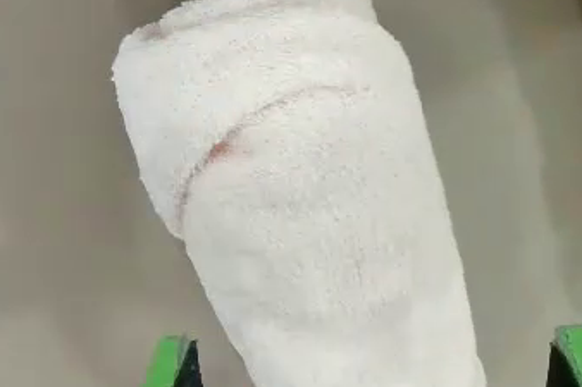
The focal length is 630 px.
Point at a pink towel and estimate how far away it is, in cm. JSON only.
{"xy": [307, 269], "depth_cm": 14.5}
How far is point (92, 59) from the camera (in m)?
0.179
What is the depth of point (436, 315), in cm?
16.6
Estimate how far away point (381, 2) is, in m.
0.216
